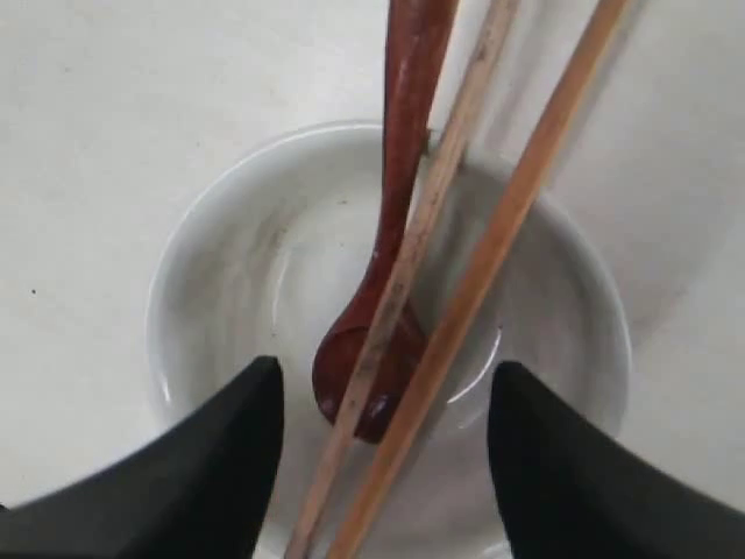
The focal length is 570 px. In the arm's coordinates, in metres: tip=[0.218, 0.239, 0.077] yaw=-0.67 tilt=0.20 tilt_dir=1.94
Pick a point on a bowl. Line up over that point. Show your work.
Bowl: pixel (262, 264)
Where the gripper would land: (406, 321)
Offset right in the image ≈ -0.049 m
Offset up in the image ≈ 0.011 m
Image right, in the arm's axes = (cos(yaw), sin(yaw)) = (cos(-0.67), sin(-0.67)) = (0.784, -0.621)
Image up, in the arm's axes = (-sin(yaw), cos(yaw)) = (0.621, 0.784)
Move = offset right × image right + offset up × image up = -0.049 × (0.784, -0.621) + 0.011 × (0.621, 0.784) = (-0.032, 0.039) m
Goal = tip + move = (0.218, 0.239) + (-0.032, 0.039) = (0.186, 0.278) m
Length of the move = √((-0.032)² + 0.039²) = 0.050 m
Already lined up (within 0.02 m)? 0.050 ≥ 0.02, so no
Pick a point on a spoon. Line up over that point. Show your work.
Spoon: pixel (420, 23)
Where the gripper would land: (406, 321)
Offset right in the image ≈ 0.004 m
Offset up in the image ≈ 0.079 m
Image right, in the arm's axes = (cos(yaw), sin(yaw)) = (cos(-0.67), sin(-0.67)) = (0.784, -0.621)
Image up, in the arm's axes = (-sin(yaw), cos(yaw)) = (0.621, 0.784)
Move = offset right × image right + offset up × image up = 0.004 × (0.784, -0.621) + 0.079 × (0.621, 0.784) = (0.052, 0.059) m
Goal = tip + move = (0.218, 0.239) + (0.052, 0.059) = (0.270, 0.298) m
Length of the move = √(0.052² + 0.059²) = 0.079 m
Already lined up (within 0.02 m)? 0.079 ≥ 0.02, so no
